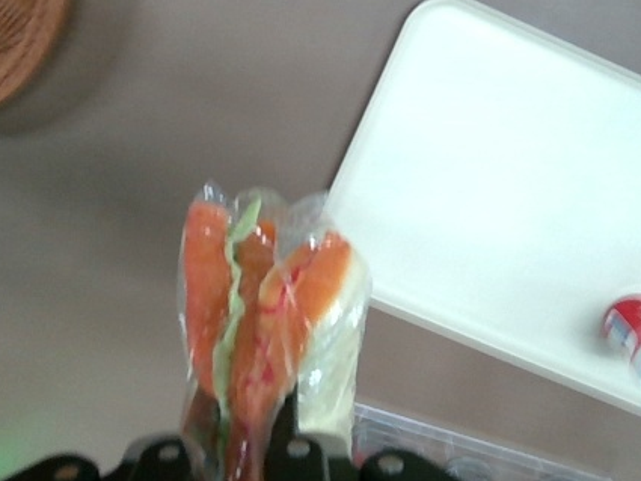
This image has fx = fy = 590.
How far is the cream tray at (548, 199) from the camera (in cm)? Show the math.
Physical size ≈ 27.3 cm
Opposite edges: (502, 357), (630, 72)
Size in pixels = √((630 − 502)² + (357 − 72)²) = 312 px
Depth = focal length × physical size / size in pixels = 590 × 27.3 / 312 = 51.6 cm
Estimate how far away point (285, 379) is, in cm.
15.1
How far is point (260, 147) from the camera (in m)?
0.503
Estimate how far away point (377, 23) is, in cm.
46.7
